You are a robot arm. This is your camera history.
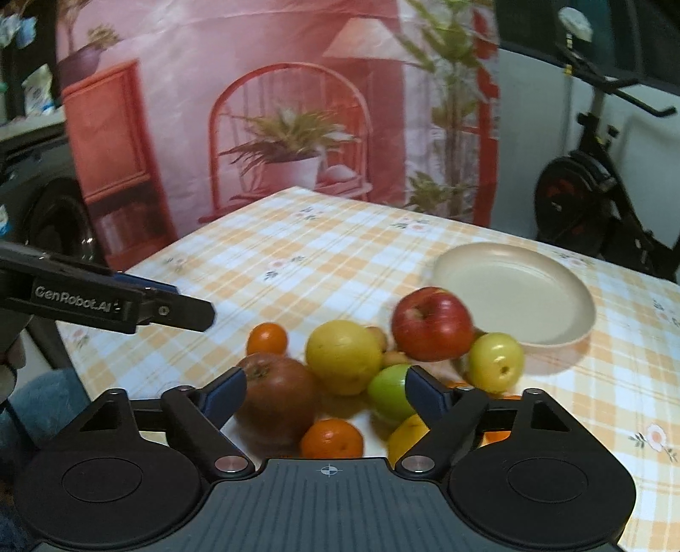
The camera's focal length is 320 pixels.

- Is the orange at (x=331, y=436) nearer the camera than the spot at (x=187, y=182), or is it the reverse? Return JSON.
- {"estimate": "orange at (x=331, y=436)"}
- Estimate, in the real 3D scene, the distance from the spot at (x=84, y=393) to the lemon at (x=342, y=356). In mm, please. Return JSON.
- {"estimate_mm": 283}
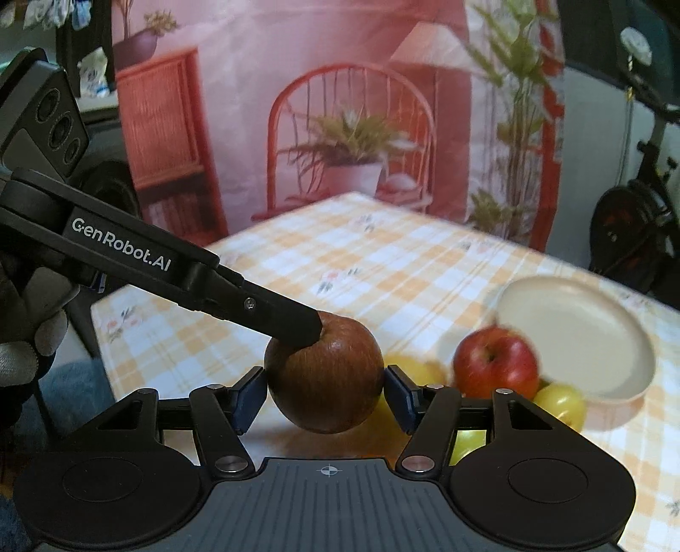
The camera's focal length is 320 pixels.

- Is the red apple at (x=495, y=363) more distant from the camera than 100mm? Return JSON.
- {"estimate": true}
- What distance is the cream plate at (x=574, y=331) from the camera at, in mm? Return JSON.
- {"estimate_mm": 257}
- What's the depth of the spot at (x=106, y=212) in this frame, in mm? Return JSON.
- {"estimate_mm": 71}
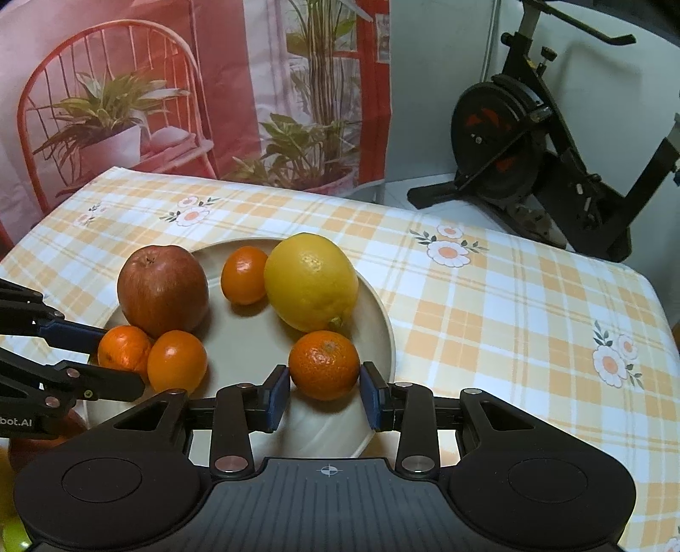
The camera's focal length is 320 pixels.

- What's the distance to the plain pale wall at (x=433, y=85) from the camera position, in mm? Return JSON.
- {"estimate_mm": 1028}
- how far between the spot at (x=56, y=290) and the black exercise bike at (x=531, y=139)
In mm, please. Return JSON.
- {"estimate_mm": 1186}
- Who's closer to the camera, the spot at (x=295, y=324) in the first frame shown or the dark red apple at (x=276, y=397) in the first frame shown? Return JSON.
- {"estimate": "dark red apple at (x=276, y=397) in the first frame shown"}
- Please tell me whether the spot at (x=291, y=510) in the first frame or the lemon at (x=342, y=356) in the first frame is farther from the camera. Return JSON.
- {"estimate": "lemon at (x=342, y=356) in the first frame"}
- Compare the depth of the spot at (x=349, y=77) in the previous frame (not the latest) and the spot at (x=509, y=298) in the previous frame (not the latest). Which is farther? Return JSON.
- {"estimate": "spot at (x=349, y=77) in the previous frame (not the latest)"}
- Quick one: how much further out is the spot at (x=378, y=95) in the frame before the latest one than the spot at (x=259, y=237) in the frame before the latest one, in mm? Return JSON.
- {"estimate_mm": 104}
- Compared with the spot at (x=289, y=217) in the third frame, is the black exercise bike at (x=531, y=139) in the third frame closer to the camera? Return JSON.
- {"estimate": false}
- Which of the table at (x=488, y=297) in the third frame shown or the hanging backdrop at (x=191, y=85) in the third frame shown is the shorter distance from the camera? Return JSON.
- {"estimate": "table"}
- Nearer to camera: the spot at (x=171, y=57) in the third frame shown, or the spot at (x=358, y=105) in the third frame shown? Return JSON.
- {"estimate": "spot at (x=171, y=57) in the third frame shown"}
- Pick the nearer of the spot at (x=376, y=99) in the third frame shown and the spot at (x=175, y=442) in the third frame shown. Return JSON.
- {"estimate": "spot at (x=175, y=442) in the third frame shown"}
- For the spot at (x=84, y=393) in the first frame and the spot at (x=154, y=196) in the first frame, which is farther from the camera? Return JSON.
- {"estimate": "spot at (x=154, y=196) in the first frame"}
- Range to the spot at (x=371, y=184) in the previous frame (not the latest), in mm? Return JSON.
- {"estimate_mm": 739}
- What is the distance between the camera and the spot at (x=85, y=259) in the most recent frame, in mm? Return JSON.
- {"estimate_mm": 286}
